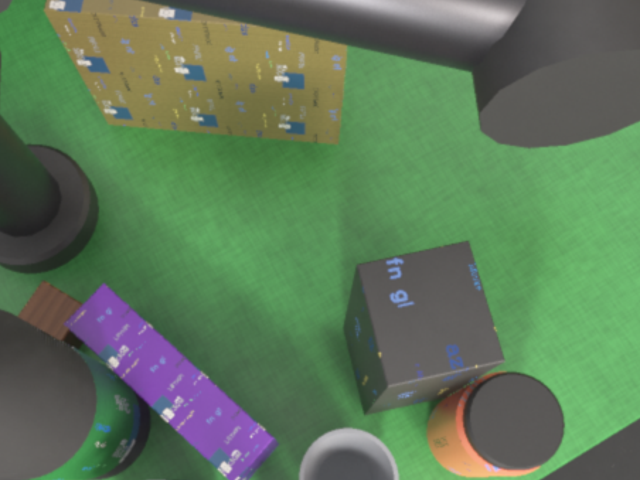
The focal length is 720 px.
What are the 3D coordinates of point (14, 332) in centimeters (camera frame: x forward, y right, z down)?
(35.3, -15.3, 4.6)

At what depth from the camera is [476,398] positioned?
44.3cm

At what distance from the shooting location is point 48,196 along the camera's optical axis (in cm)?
57.3

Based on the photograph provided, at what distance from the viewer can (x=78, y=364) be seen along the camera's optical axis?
0.41 meters

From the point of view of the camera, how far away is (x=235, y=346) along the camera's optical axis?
0.60 meters

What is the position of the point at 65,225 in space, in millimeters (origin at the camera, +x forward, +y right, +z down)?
(593, -212, -11)

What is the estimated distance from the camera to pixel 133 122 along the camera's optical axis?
25.67 inches

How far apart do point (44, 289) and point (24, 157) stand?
10.9 cm

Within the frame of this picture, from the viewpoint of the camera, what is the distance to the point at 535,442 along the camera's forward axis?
0.43 m

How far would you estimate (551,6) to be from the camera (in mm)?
294

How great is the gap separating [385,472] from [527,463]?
0.386ft

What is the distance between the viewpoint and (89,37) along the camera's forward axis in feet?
1.73
